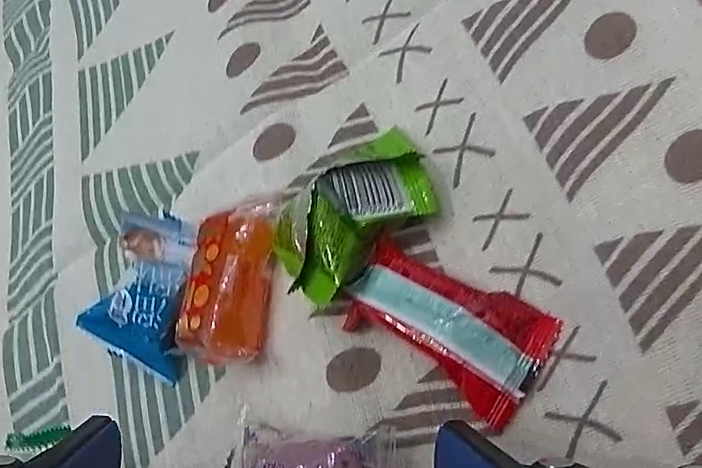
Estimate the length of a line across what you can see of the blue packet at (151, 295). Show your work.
True size ≈ 5.5 cm
Endpoints: (123, 357), (185, 222)
Size in the image = sqrt((185 - 123)^2 + (357 - 222)^2) = 149 px
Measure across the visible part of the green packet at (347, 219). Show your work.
True size ≈ 5.5 cm
Endpoints: (286, 270), (419, 159)
Size in the image = sqrt((419 - 286)^2 + (270 - 159)^2) = 173 px
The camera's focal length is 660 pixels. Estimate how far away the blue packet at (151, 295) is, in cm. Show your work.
Distance from the camera = focal length * true size / size in the image = 660 * 5.5 / 149 = 24.4 cm
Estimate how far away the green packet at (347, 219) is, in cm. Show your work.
Distance from the camera = focal length * true size / size in the image = 660 * 5.5 / 173 = 21.0 cm
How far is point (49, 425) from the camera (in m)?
0.286
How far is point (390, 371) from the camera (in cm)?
19.3
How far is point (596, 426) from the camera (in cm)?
14.9
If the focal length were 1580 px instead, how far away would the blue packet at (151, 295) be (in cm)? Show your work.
Distance from the camera = focal length * true size / size in the image = 1580 * 5.5 / 149 = 58.3 cm
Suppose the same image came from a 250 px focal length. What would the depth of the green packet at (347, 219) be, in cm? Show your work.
Distance from the camera = focal length * true size / size in the image = 250 * 5.5 / 173 = 7.9 cm
